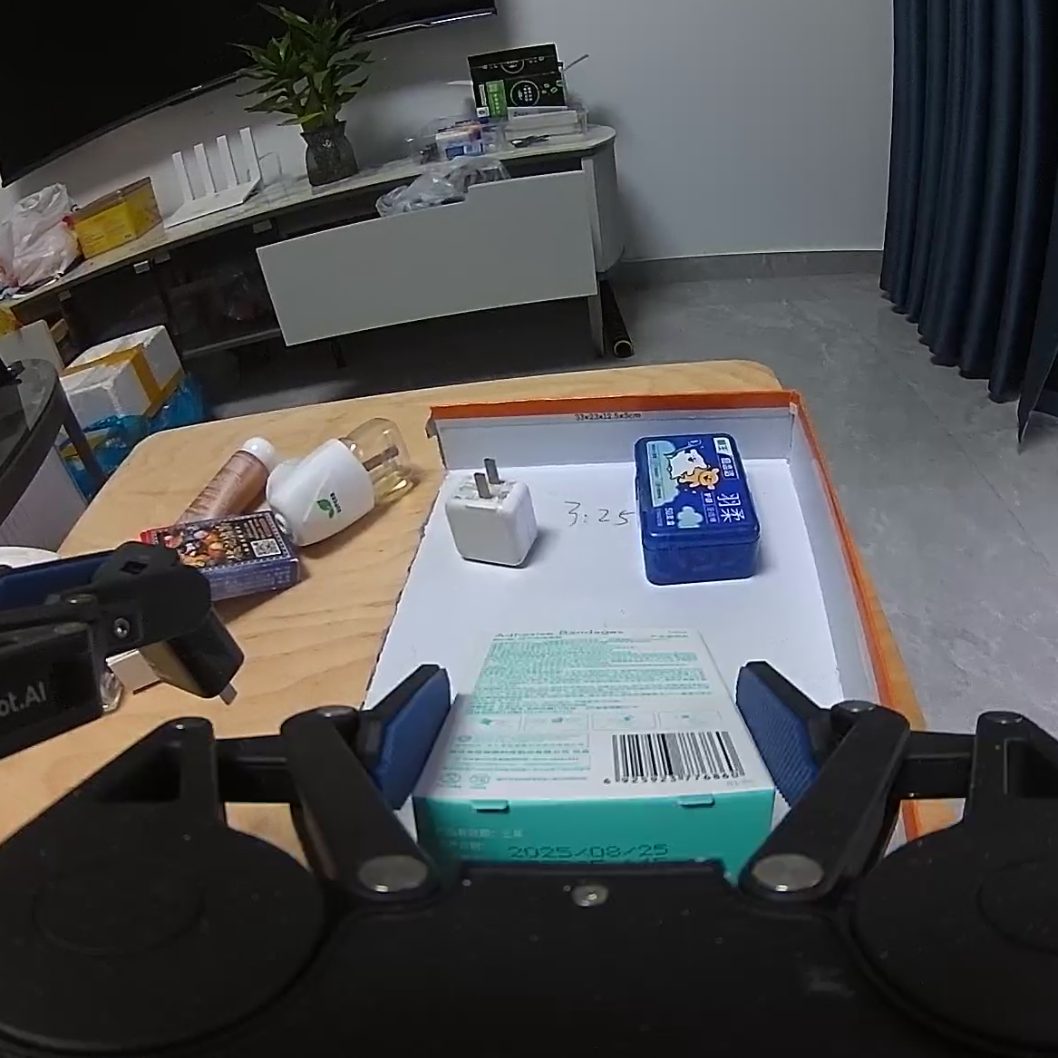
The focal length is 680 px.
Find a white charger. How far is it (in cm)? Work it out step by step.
Location: (491, 526)
Edge pixels: (454, 490), (531, 550)
Size in the image = √((531 − 454)² + (550 − 490)²) = 98 px
Real size ≈ 5.2 cm
Distance from the camera = focal length × real size / size in the image = 680 × 5.2 / 98 = 36.1 cm
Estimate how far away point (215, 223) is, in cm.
112.5
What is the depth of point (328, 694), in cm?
31.7
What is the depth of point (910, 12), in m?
1.022
